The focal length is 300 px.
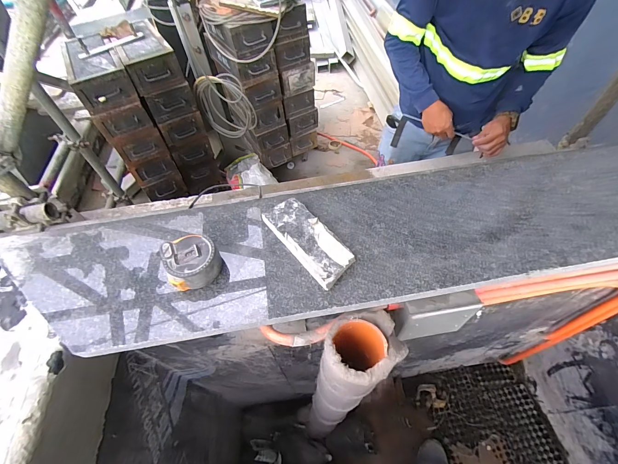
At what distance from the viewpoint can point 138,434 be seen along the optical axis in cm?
52.6

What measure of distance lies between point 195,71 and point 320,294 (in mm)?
1753

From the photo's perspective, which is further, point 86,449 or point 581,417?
point 581,417

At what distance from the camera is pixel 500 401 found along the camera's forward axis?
125.4 centimetres

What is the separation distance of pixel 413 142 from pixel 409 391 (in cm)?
104.1

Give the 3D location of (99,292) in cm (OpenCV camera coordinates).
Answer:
(-28.7, 8.2, 40.9)

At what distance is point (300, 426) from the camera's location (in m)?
1.18

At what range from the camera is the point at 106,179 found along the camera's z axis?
1.72 meters

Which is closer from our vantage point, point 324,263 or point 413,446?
point 324,263

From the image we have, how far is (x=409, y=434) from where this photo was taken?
1.19 meters

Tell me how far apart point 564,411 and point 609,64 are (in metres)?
1.37

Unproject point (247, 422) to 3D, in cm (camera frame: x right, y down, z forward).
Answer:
(-24.4, 75.2, 117.8)

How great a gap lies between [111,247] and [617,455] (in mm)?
1499

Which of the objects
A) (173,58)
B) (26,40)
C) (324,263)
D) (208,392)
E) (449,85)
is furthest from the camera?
(173,58)

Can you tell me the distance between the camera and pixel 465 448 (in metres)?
1.17

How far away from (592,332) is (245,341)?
3.555 ft

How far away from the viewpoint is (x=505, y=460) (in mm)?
1147

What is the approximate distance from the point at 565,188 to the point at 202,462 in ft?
3.22

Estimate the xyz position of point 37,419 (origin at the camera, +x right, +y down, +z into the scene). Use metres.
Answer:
(-0.317, 0.218, 0.348)

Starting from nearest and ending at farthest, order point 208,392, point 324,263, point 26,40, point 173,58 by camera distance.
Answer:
point 324,263 < point 26,40 < point 208,392 < point 173,58

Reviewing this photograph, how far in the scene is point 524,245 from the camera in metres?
0.42

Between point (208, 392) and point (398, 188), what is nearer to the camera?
point (398, 188)

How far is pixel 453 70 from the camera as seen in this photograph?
0.92 metres
